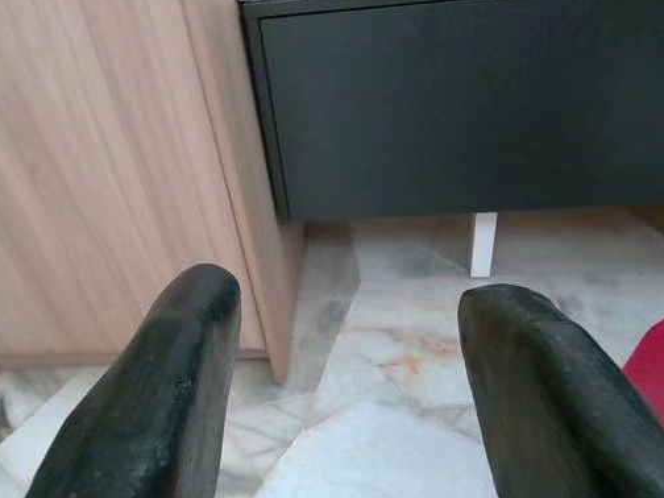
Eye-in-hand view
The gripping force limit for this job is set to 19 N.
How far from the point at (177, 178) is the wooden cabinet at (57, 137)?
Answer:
15.1 cm
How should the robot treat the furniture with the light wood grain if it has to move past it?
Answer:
Keep the fingers clear of its panels and edge so they don't scratch or bump it.
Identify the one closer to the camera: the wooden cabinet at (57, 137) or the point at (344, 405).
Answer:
the wooden cabinet at (57, 137)
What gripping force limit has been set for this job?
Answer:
The gripping force limit is 19 N.
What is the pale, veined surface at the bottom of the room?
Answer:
A marble-like floor
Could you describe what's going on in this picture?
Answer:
Two dark gripper fingers reach into view from the bottom, open and holding nothing. Beyond them are pale wood-grain furniture on the left and a black unit raised above a marble-like floor. A bit of something red shows at the right edge.
